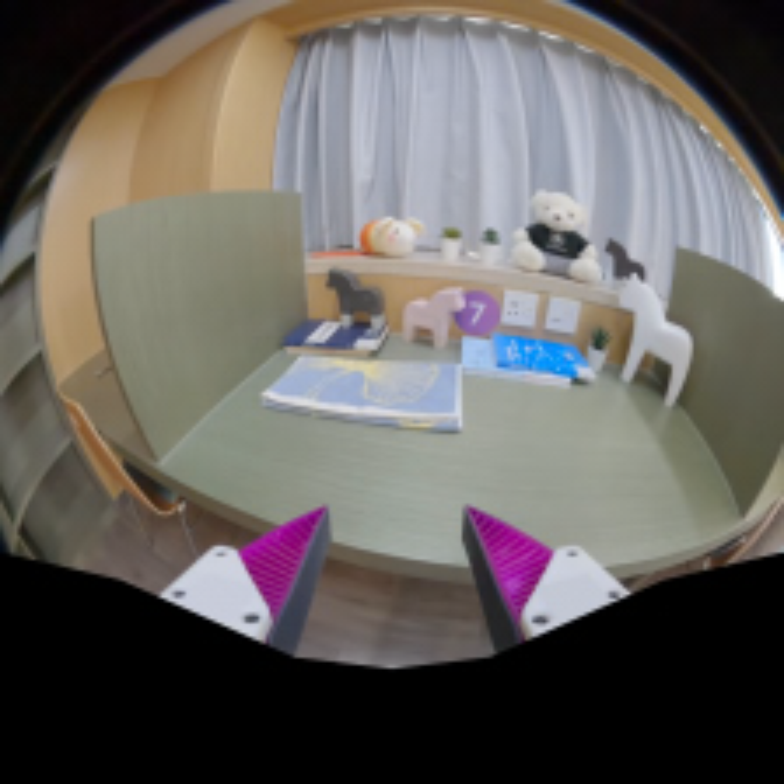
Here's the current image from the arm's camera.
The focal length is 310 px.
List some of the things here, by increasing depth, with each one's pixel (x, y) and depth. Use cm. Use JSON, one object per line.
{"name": "bright blue book", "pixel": [407, 393], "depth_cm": 53.2}
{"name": "black horse figurine", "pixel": [624, 264], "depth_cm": 60.5}
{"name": "small potted plant", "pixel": [600, 341], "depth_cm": 62.8}
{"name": "white teddy bear", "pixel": [554, 243], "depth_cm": 65.3}
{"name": "bright blue book", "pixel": [512, 351], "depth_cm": 65.8}
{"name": "pink horse figurine", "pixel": [435, 316], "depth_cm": 69.2}
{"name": "small potted plant", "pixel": [491, 239], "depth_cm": 71.3}
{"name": "black horse figurine", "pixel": [355, 299], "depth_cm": 71.7}
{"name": "dark blue book", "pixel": [316, 334], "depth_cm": 72.7}
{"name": "orange and white plush toy", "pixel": [386, 236], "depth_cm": 72.8}
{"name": "purple round sign", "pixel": [481, 313], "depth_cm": 73.0}
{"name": "small potted plant", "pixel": [449, 239], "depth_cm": 77.7}

